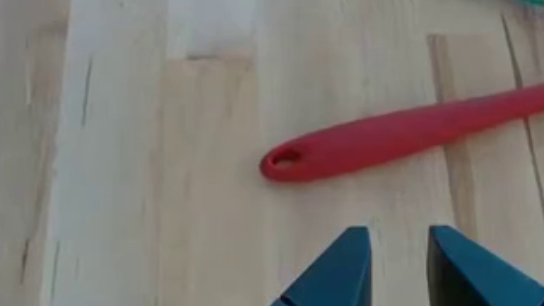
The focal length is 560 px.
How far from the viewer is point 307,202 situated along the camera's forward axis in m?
0.25

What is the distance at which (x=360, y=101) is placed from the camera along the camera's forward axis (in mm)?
268

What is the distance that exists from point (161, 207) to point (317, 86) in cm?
9.1

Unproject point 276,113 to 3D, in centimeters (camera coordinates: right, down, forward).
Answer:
(0.3, -1.9, 26.6)

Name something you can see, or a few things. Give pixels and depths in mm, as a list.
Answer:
- red slotted spoon [498,113]: 252 mm

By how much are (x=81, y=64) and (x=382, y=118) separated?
143 millimetres

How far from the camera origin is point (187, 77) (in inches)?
10.77

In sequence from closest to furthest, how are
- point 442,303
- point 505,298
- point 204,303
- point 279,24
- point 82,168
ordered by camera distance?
1. point 505,298
2. point 442,303
3. point 204,303
4. point 82,168
5. point 279,24

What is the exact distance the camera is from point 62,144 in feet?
0.86

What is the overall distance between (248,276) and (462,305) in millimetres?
164

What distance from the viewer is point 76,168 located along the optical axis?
0.26 meters

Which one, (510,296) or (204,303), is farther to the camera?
(204,303)

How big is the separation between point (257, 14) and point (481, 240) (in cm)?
15.6

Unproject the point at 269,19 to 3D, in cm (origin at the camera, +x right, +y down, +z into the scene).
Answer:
(0.0, -6.7, 28.6)

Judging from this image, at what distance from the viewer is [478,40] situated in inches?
11.04

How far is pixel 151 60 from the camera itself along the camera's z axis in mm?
277

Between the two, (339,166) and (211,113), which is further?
(211,113)

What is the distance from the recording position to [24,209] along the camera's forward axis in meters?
0.25
